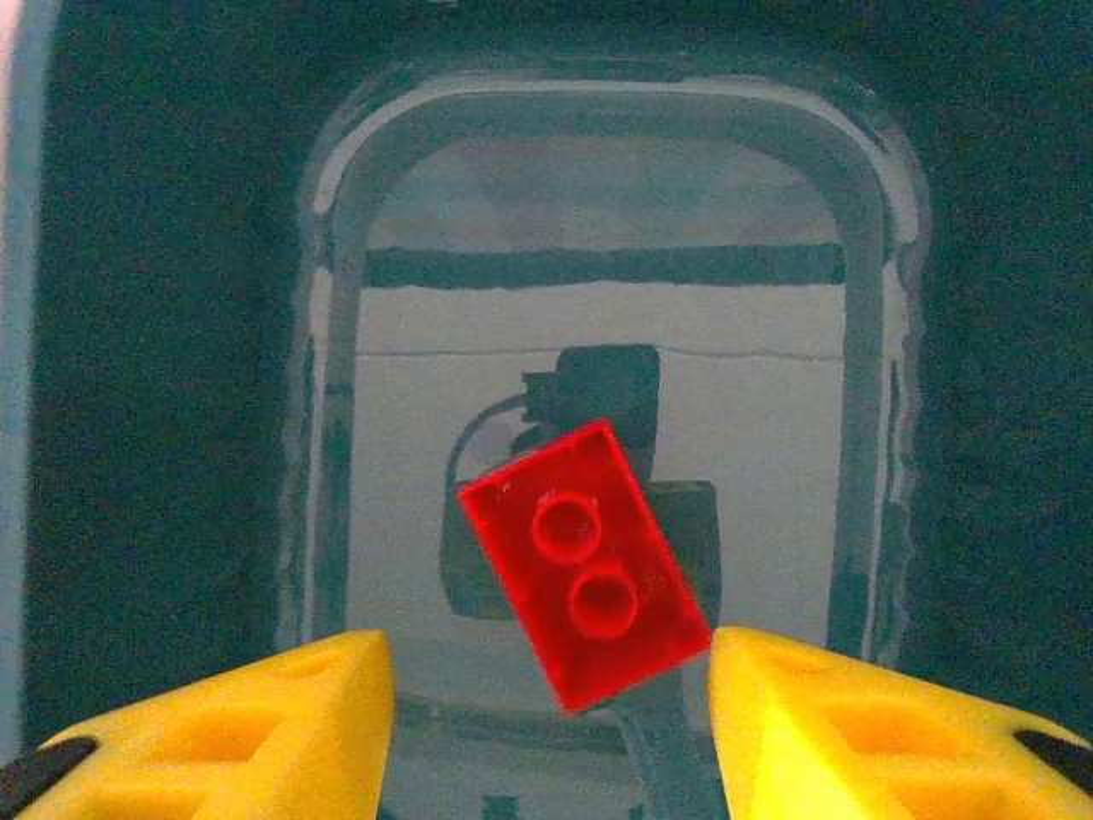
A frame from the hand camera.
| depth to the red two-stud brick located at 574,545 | 5.0 in |
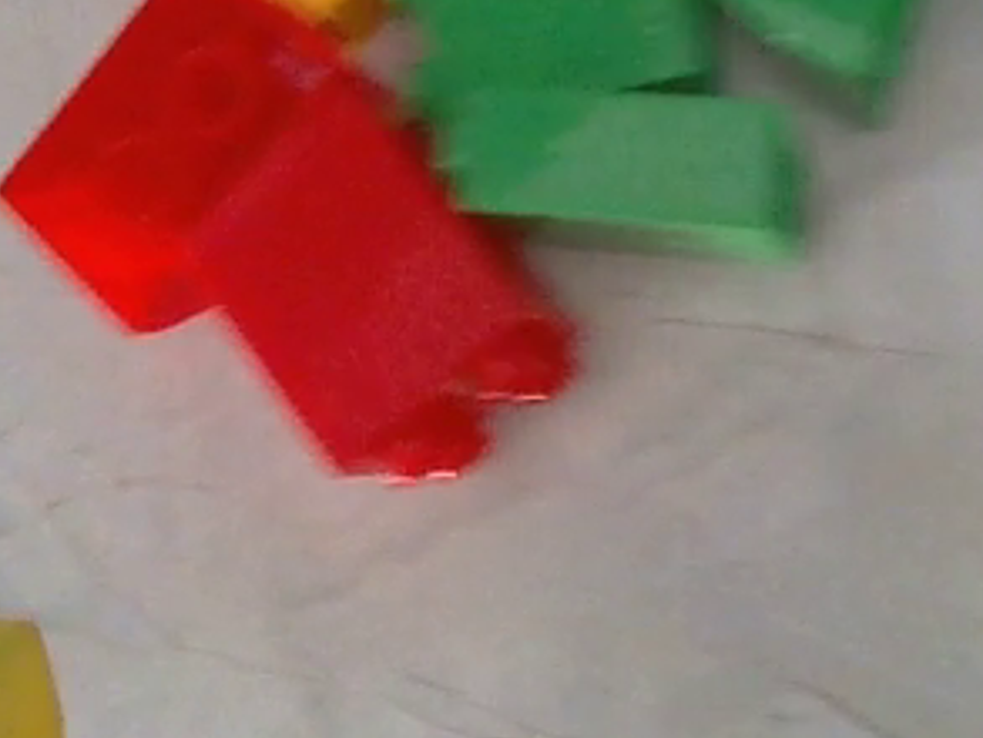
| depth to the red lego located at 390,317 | 6.3 in |
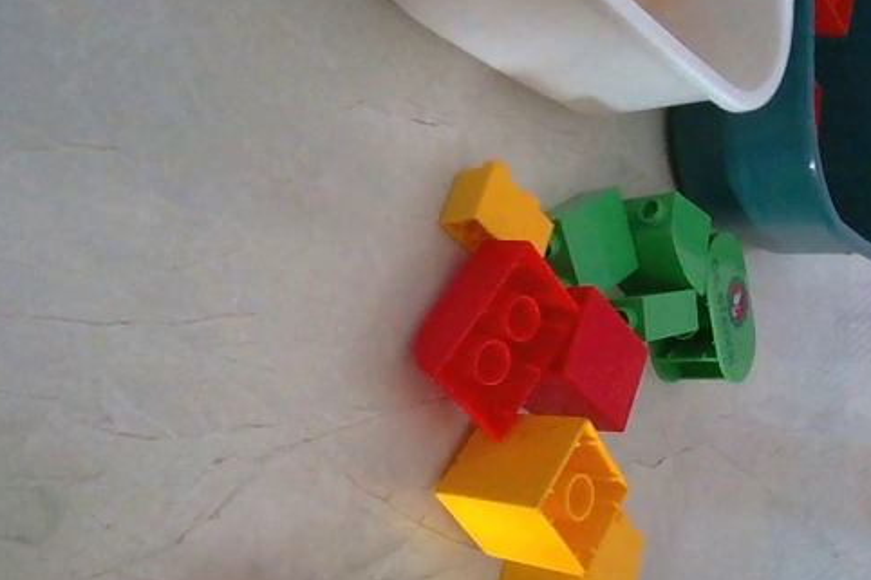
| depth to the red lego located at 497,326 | 7.8 in |
